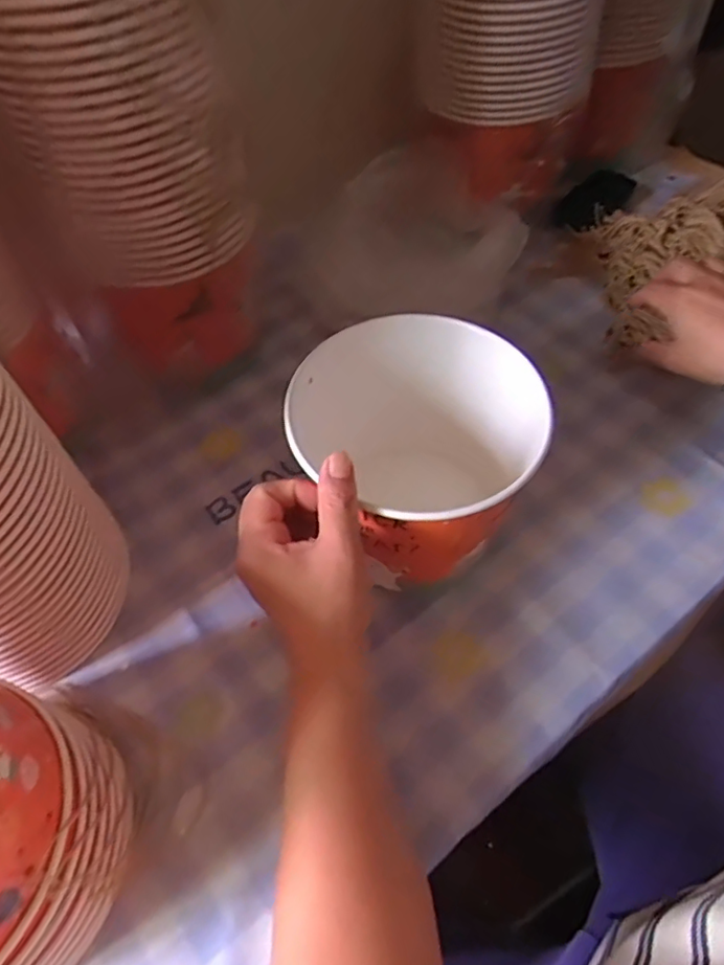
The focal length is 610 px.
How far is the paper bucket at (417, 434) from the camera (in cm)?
43.5
